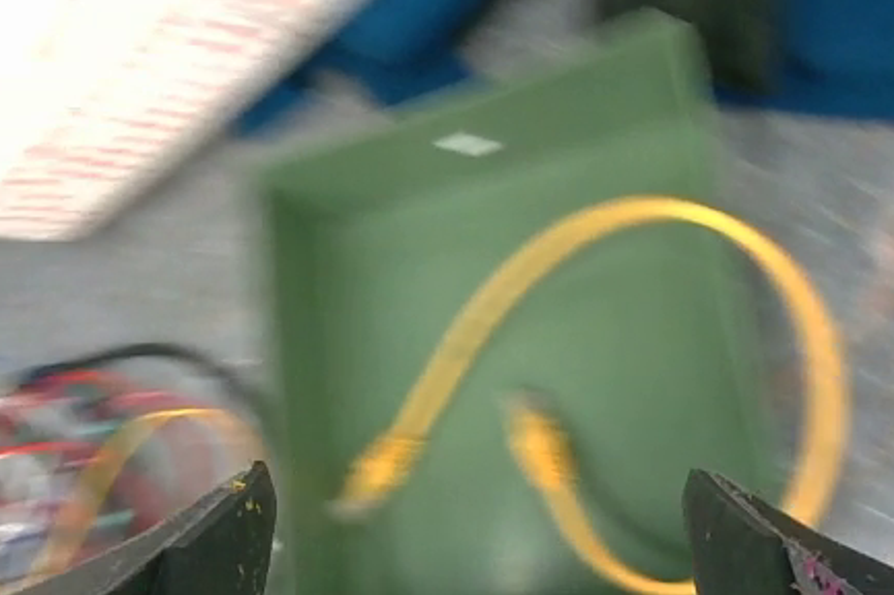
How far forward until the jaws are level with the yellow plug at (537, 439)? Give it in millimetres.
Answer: 107 mm.
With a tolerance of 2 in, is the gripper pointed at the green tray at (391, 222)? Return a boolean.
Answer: False
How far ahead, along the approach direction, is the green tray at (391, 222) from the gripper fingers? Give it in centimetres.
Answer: 21.9 cm.
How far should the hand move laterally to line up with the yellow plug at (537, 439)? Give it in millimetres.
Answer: Right by 22 mm.
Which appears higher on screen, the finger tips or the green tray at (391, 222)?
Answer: The green tray at (391, 222).
